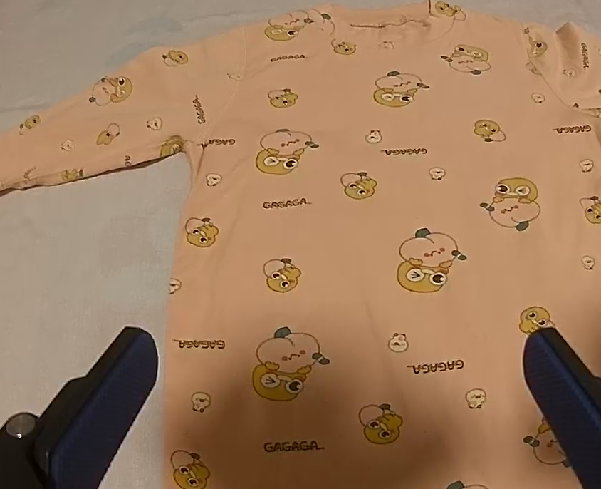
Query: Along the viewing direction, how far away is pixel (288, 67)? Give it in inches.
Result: The depth is 13.4 in.
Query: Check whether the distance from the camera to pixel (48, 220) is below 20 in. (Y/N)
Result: Y
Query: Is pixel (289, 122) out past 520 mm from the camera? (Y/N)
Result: N
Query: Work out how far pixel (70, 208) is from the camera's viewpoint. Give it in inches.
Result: Maybe 12.3 in.
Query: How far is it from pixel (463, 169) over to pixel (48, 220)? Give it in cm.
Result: approx 31.9 cm
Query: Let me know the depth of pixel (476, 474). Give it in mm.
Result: It's about 204 mm away.
